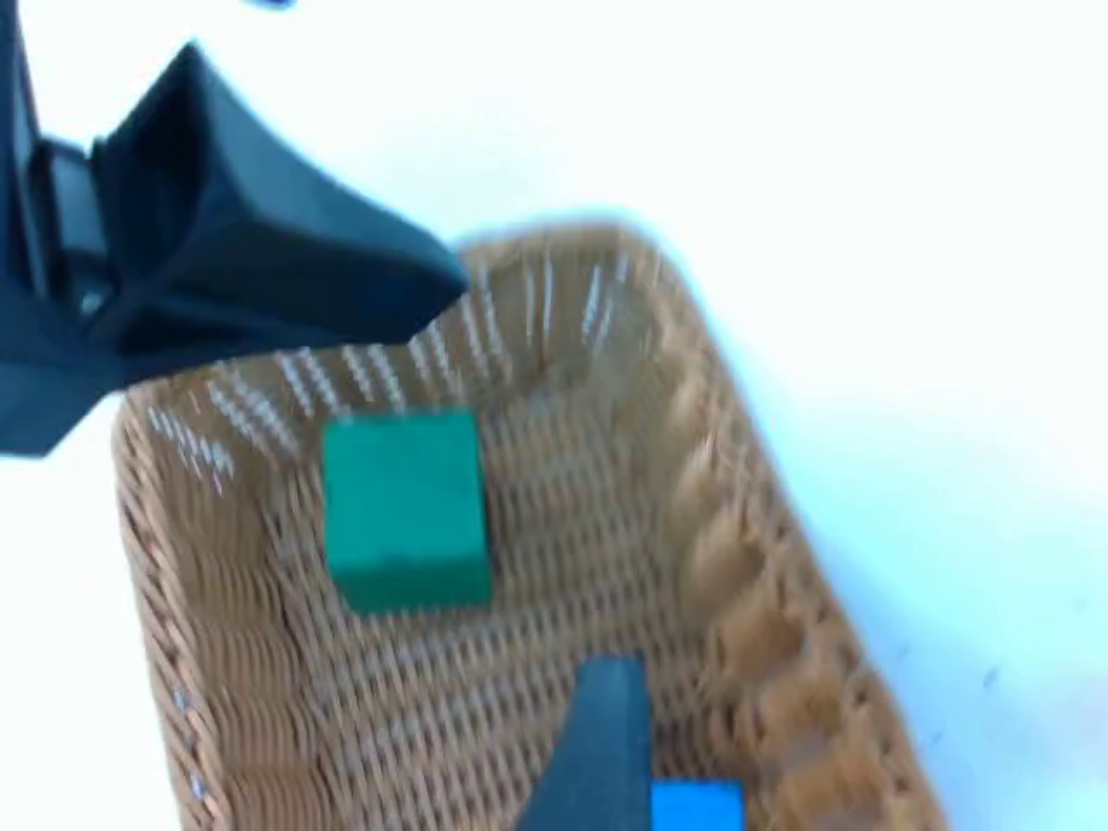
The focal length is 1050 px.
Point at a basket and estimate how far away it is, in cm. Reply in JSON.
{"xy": [648, 537], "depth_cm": 37.9}
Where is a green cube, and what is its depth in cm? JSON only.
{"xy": [405, 546], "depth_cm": 32.4}
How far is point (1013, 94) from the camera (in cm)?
46.9
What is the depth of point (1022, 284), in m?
0.430
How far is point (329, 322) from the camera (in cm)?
17.7
